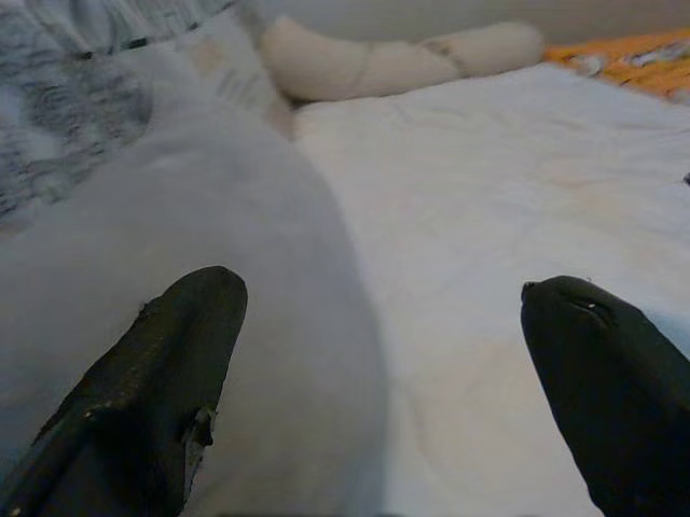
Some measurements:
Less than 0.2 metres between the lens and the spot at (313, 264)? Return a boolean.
False

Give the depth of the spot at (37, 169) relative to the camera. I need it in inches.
10.9 inches.

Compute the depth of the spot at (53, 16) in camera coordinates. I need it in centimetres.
32.8 centimetres.

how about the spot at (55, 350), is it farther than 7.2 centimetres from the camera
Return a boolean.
True

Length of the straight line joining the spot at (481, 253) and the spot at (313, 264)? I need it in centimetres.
29.9 centimetres.

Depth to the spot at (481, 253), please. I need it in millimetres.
506 millimetres.

